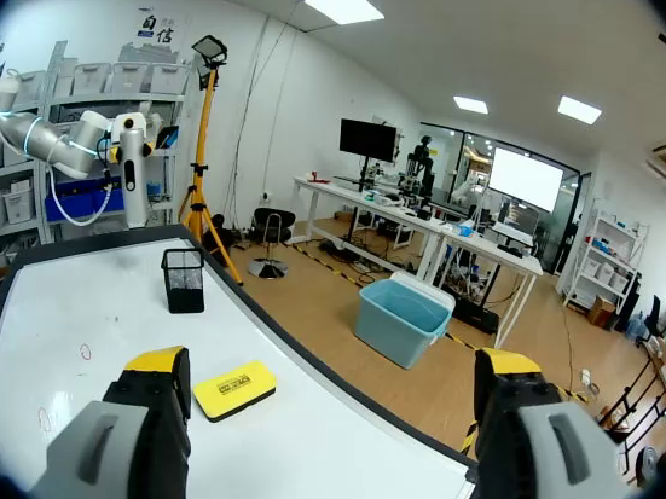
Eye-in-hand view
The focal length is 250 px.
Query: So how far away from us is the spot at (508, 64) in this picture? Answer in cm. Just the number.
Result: 182
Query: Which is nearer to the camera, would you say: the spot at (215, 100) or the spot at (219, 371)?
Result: spot at (219, 371)
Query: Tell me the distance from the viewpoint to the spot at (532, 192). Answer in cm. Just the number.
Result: 148
